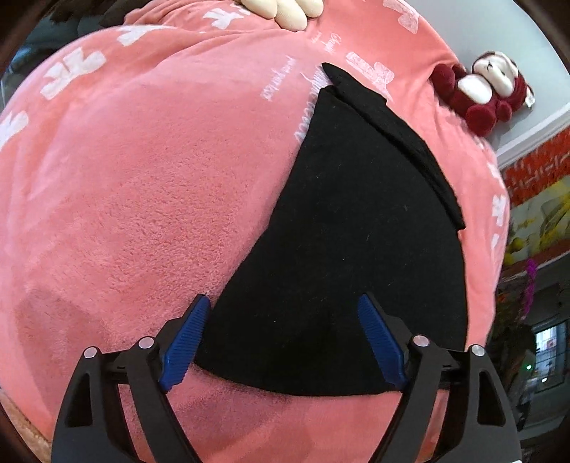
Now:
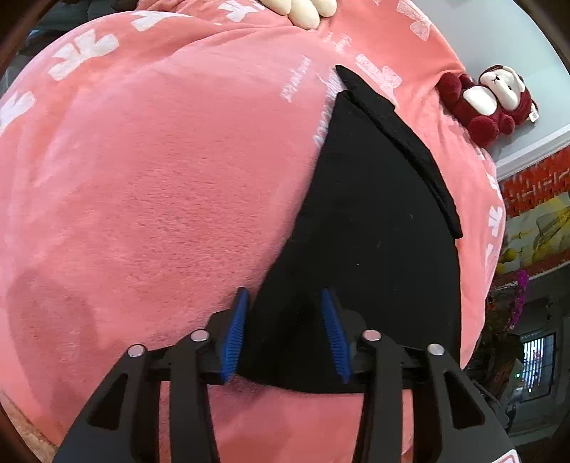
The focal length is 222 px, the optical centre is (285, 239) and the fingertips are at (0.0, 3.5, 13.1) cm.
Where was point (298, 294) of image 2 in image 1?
[271, 294]
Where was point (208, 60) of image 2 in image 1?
[190, 68]
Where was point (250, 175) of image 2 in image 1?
[226, 174]
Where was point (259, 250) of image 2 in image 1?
[234, 248]
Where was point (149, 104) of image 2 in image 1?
[132, 116]
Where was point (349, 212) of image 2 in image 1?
[331, 205]
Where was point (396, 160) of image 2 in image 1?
[386, 151]
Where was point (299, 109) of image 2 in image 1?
[279, 107]
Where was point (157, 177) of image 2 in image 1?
[136, 183]
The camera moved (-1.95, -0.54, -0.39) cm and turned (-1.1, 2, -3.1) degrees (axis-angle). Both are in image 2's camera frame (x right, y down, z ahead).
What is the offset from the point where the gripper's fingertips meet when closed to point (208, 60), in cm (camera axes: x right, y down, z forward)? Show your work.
In image 1: (190, 68)
Lens distortion: too large to triangulate
Depth ≈ 17.7 cm
Right of the camera ≈ -8.8 cm
Down from the camera ≈ -20.3 cm
Offset = (right, down, depth) - fingertips = (-8.8, -20.3, 17.7) - (0.0, 3.5, 13.1) = (-8.8, -23.8, 4.6) cm
Between the fingers? no
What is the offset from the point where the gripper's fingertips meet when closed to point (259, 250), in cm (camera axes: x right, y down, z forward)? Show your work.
In image 1: (234, 248)
Lens distortion: small
Corrected for the turn = (234, 248) rotated by (1.1, -2, 3.1) degrees = (226, 241)
Disparity in x = 226 - 259 = -33 px
Pixels from centre = 226 - 285 = -59 px
Depth = (focal length * move right - pixels from centre * move ahead) / disparity = (222 * (-1.95) - (-59) * (-0.39)) / (-33) = (-432.9 - 23.01) / (-33) = -455.91 / (-33) = 13.8 cm
Right of the camera = (x - centre x) * depth / focal length = (259 - 285) * 13.8 / 222 = -1.6 cm
Down from the camera = (y - centre y) * depth / focal length = (250 - 239) * 13.8 / 222 = 0.7 cm
Offset = (right, down, depth) - fingertips = (-1.6, 0.7, 13.8) - (0.0, 3.5, 13.1) = (-1.6, -2.8, 0.7) cm
Between the fingers? no
